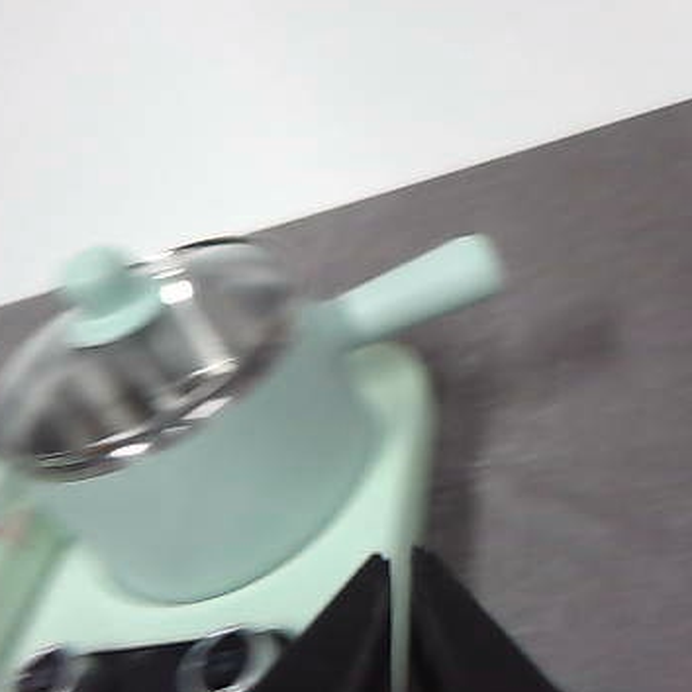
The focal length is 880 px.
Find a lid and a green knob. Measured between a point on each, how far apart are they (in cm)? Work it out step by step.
Lid: pixel (165, 338), depth ≈ 39.6 cm
Green knob: pixel (112, 298), depth ≈ 37.3 cm
Difference in the image plane ≈ 2.2 cm
Depth difference = 39.6 - 37.3 = 2.3 cm
Distance = √(difference in the image plane² + depth difference²) = √(2.2² + 2.3²) = 3.2 cm
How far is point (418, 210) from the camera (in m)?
0.740
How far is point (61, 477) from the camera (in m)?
0.348
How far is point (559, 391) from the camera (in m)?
0.493
